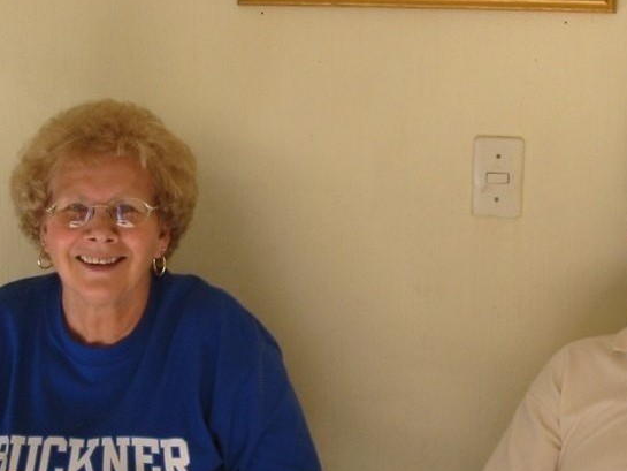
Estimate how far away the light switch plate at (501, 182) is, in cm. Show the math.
Endpoints: (499, 136), (495, 218)
Actual size ≈ 14.3 cm
Apparent size = sqrt((499 - 495)^2 + (218 - 136)^2) = 82 px
Focal length ≈ 1070 px
Depth = focal length * actual size / apparent size = 1070 * 14.3 / 82 = 186.6 cm
